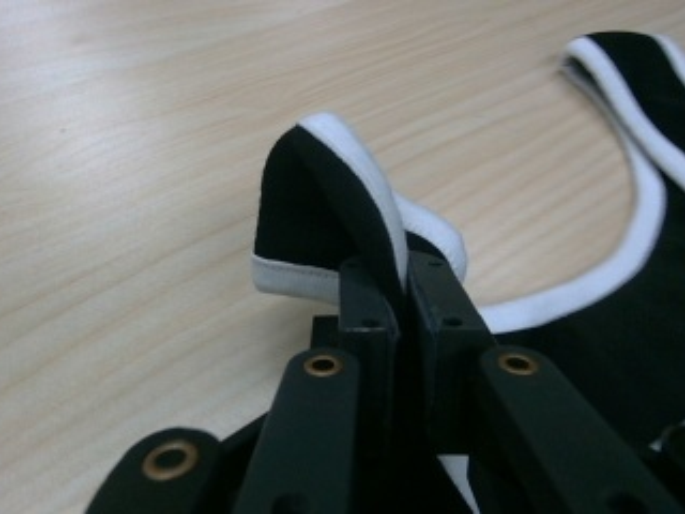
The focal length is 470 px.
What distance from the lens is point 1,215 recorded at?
0.589ft

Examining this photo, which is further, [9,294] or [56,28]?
[56,28]

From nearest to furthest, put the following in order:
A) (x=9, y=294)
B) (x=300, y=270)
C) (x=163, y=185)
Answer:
(x=300, y=270)
(x=9, y=294)
(x=163, y=185)

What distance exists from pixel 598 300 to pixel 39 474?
0.187m

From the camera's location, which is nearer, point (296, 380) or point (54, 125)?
point (296, 380)

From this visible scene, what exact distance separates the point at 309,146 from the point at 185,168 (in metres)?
0.117

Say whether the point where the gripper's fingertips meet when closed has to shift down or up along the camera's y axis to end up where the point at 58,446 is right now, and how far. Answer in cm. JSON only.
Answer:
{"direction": "down", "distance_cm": 4.8}

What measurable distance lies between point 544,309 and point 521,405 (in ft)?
0.366

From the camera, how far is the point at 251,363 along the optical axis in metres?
0.153

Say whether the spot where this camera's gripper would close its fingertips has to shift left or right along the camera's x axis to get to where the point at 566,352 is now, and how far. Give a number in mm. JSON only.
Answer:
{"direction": "right", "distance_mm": 61}

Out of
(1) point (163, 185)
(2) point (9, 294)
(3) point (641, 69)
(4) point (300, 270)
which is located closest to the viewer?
(4) point (300, 270)

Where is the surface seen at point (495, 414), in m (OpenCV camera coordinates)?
(0.021, 0.022, 0.064)

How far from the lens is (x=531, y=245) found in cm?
18.3

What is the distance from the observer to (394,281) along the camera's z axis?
0.095 m

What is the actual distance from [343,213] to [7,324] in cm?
13.0

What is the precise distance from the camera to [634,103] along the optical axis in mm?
220

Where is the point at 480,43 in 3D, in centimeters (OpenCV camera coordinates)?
(7.7, -11.8, 25.5)

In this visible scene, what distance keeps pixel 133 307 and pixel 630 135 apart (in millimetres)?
231

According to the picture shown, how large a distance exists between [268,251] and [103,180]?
10.7cm

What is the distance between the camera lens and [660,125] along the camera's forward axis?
8.52 inches

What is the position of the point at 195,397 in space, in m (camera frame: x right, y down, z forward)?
(-0.046, 0.044, 0.146)

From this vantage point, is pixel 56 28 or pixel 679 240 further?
pixel 56 28

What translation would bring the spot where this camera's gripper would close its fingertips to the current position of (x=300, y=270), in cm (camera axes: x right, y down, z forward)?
(-2.3, -0.4, 1.0)

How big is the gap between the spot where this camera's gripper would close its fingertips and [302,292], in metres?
0.027

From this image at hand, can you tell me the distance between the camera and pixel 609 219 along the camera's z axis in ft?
0.632

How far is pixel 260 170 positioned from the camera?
0.648 ft

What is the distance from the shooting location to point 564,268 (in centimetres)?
17.8
